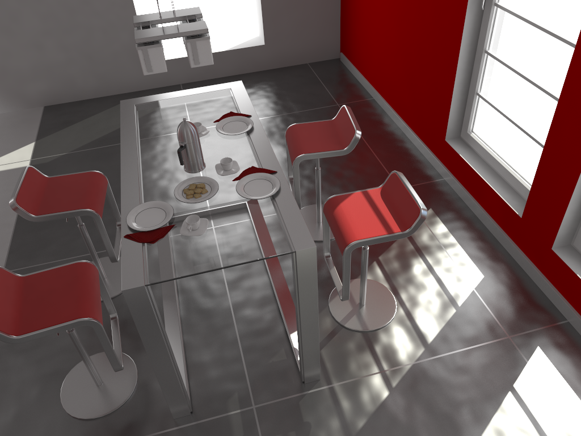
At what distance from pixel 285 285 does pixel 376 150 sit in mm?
1757

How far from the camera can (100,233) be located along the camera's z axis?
2933mm

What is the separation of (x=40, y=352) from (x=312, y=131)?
84.9 inches

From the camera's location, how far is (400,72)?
4.48m

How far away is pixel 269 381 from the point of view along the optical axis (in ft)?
9.03

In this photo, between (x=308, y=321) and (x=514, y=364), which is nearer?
(x=308, y=321)

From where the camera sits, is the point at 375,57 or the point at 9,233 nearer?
the point at 9,233

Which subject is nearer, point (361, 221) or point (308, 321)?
point (308, 321)

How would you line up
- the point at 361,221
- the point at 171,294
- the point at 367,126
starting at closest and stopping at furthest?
the point at 361,221 < the point at 171,294 < the point at 367,126

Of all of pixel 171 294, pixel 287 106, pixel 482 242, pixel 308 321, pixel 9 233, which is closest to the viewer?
pixel 308 321

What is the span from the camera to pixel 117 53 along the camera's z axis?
533 cm

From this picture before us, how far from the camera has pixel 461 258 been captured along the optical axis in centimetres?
339

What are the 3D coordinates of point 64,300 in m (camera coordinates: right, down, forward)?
(-1.03, 0.38, 2.30)

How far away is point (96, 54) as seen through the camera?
208 inches

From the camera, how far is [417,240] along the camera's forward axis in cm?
354

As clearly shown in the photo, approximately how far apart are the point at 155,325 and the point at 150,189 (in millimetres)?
695

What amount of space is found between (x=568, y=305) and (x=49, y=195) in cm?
309

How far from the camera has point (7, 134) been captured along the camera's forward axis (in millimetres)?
5045

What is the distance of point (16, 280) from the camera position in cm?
239

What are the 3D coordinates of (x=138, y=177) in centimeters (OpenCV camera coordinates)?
(-77, -20, 256)

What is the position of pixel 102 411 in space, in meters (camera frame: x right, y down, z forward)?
(-1.00, 1.02, 2.66)

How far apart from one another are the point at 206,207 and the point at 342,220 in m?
0.72

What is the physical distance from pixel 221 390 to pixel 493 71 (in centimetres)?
267
